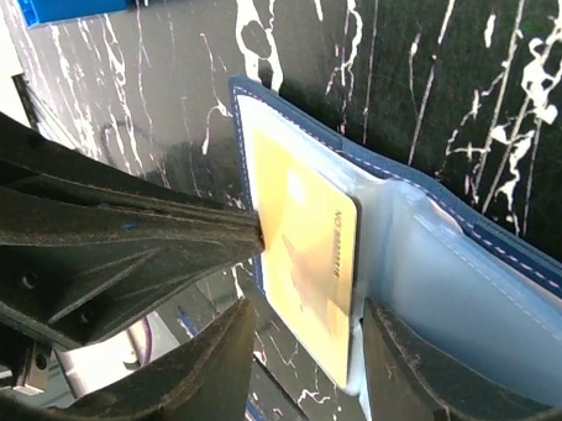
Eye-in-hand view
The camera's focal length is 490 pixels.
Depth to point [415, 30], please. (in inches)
4.1
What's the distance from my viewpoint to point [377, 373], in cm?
11.0
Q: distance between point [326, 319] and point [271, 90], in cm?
7.7
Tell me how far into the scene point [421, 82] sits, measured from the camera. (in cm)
10.7
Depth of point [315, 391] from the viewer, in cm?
22.4
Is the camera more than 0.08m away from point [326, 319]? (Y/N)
Y
